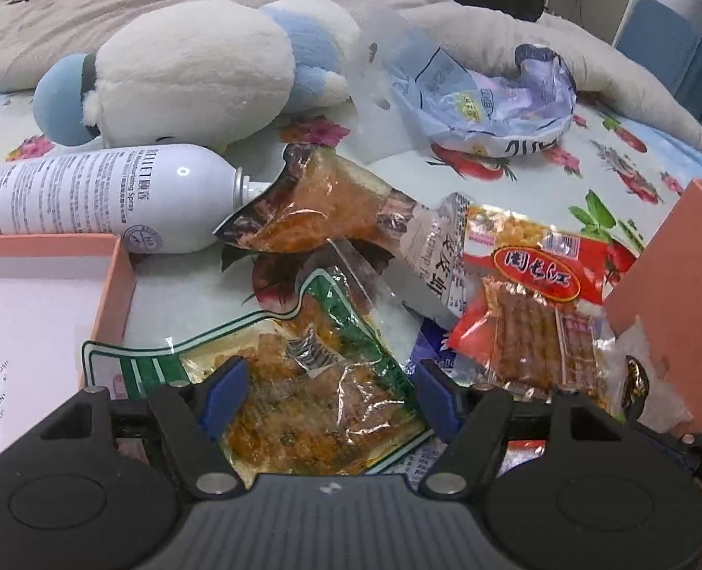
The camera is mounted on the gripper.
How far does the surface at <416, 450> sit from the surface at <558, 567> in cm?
approximately 11.2 centimetres
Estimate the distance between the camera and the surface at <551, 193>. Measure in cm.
approximately 31.0 centimetres
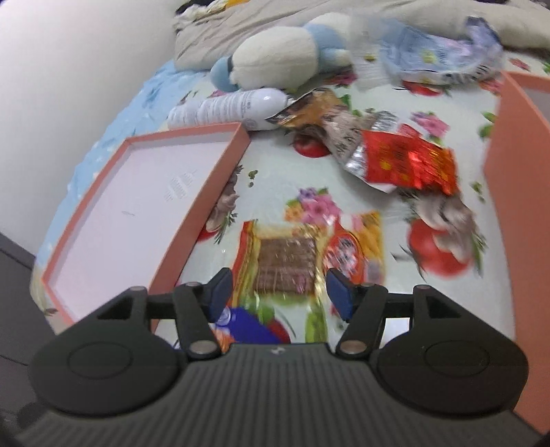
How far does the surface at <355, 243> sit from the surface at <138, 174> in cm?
approximately 39.1 centimetres
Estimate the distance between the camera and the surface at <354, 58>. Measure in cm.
approximately 32.5 centimetres
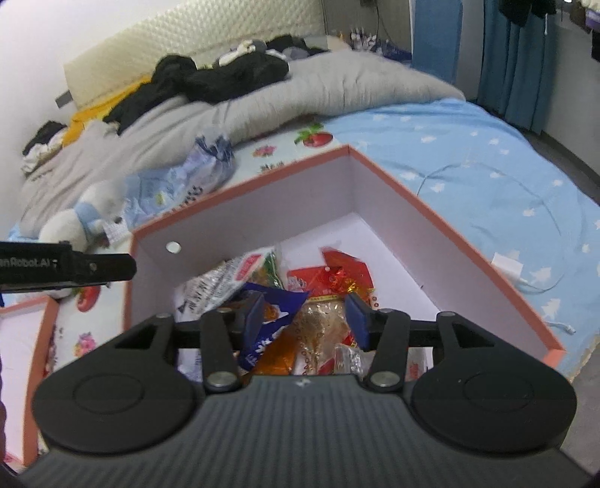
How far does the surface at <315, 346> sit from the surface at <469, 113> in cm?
approximately 69.7 centimetres
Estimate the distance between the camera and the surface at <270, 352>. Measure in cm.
approximately 26.9 centimetres
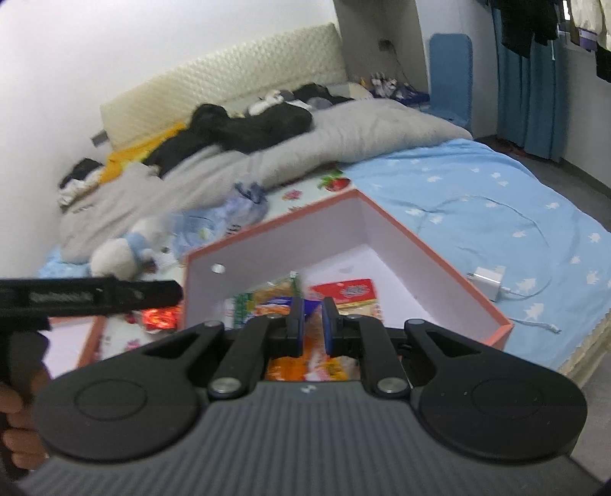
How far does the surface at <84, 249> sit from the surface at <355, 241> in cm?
approximately 85.7 centimetres
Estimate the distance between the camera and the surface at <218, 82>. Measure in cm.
approximately 169.4 centimetres
